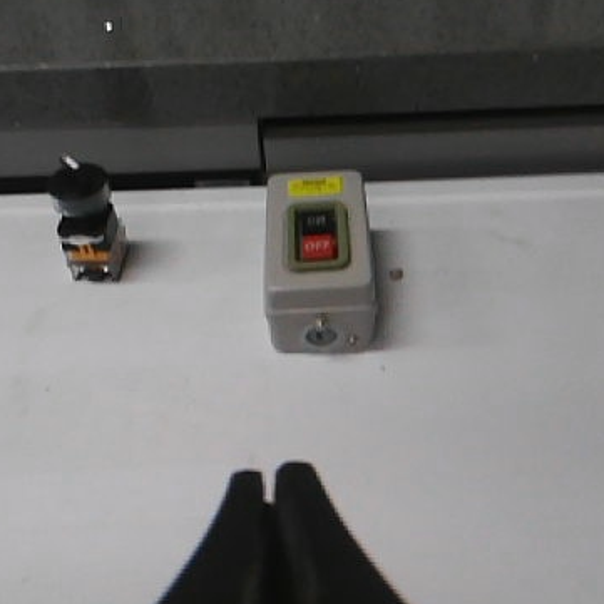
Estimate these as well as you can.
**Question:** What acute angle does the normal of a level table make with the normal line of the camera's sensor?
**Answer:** roughly 46 degrees

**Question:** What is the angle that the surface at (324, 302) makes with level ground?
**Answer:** roughly 84 degrees

